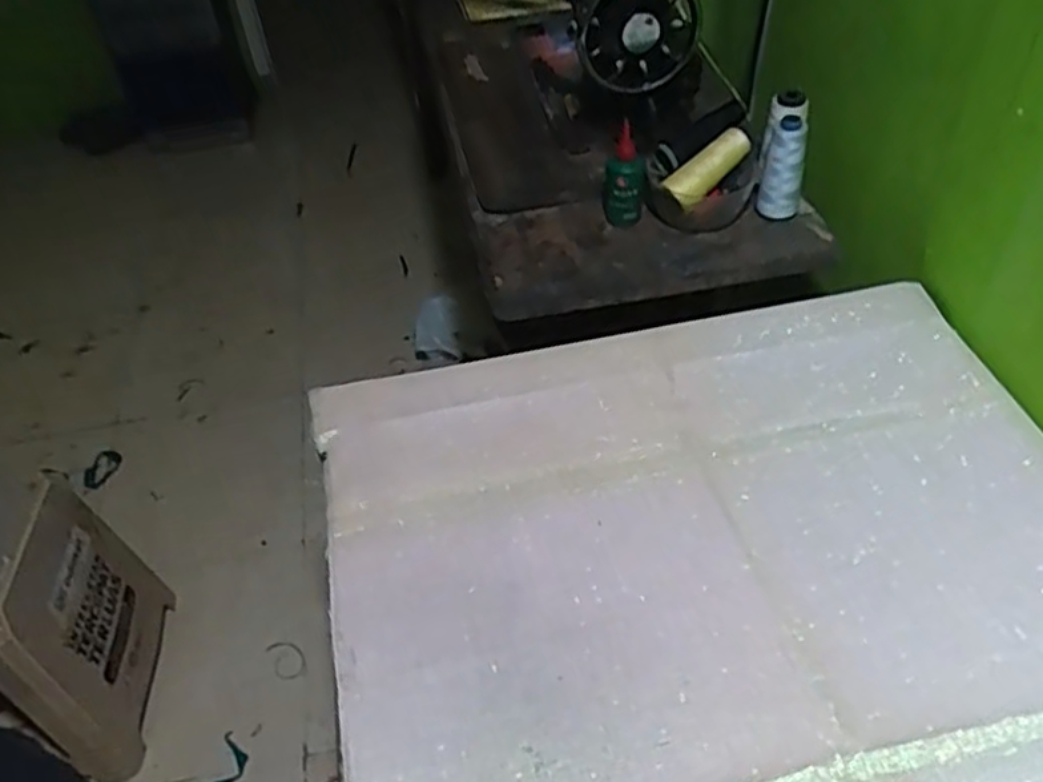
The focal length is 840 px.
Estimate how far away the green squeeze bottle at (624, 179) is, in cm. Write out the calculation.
Edges: (625, 117), (615, 227)
Real span: about 12.3 cm
Span in the image = sqrt((625 - 615)^2 + (227 - 117)^2) = 110 px
Distance from the camera = focal length * real span / span in the image = 840 * 12.3 / 110 = 93.9 cm
